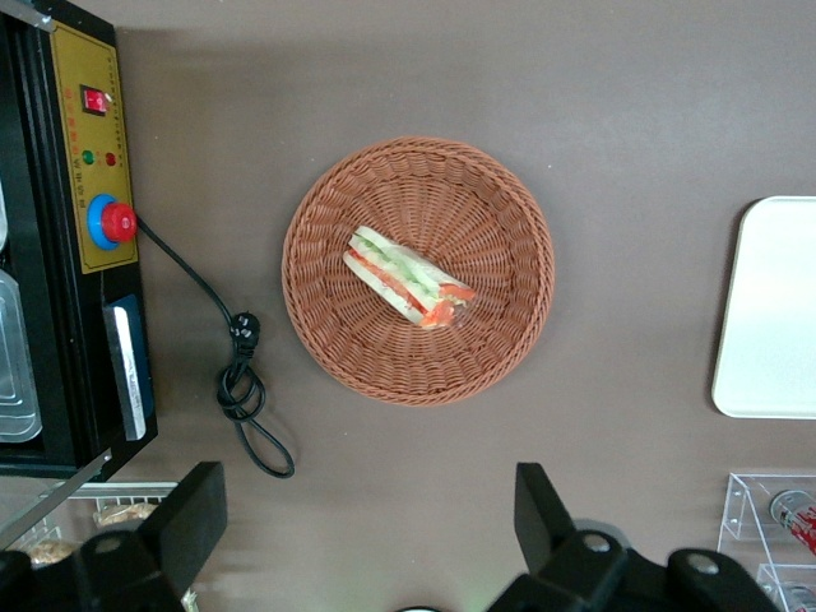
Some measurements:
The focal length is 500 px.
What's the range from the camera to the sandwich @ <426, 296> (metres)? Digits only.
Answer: 0.472
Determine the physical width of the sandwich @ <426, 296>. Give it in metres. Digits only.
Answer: 0.056
